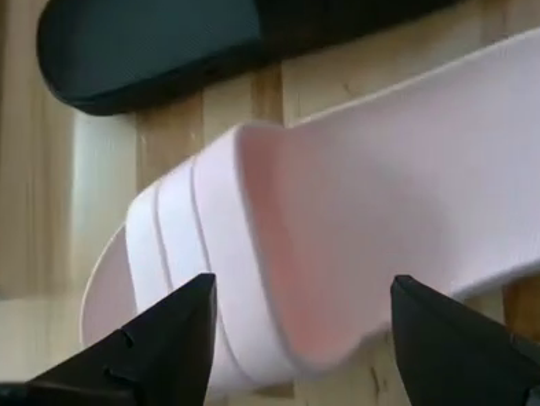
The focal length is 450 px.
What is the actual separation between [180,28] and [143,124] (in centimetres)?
6.3

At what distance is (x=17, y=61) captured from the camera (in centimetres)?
30.0

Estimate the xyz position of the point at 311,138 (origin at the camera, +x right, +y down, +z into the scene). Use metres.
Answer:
(0.017, -0.026, 0.182)

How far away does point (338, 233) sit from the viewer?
0.174 meters

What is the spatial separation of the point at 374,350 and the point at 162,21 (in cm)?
18.5

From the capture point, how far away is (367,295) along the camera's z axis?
168 millimetres

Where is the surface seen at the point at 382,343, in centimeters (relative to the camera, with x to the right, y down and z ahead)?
(5.0, 6.3, 19.7)

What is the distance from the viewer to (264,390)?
217 millimetres

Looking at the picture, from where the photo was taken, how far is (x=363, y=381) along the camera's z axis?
7.82 inches

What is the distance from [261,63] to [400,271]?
11.9 cm

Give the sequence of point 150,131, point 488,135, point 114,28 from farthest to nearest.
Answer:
1. point 150,131
2. point 114,28
3. point 488,135

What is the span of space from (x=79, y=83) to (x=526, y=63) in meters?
0.208

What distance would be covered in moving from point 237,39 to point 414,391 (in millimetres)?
167

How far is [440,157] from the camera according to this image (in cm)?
16.7

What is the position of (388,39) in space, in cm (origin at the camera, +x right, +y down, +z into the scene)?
(5.4, -7.4, 20.4)

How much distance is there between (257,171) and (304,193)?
0.022 metres

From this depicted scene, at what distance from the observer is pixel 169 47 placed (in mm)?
217

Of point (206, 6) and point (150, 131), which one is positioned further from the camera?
point (150, 131)

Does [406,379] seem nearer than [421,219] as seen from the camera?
Yes

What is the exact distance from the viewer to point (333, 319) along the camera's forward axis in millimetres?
165

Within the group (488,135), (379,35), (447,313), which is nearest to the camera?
(447,313)

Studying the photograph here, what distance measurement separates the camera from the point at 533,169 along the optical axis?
15.4 centimetres
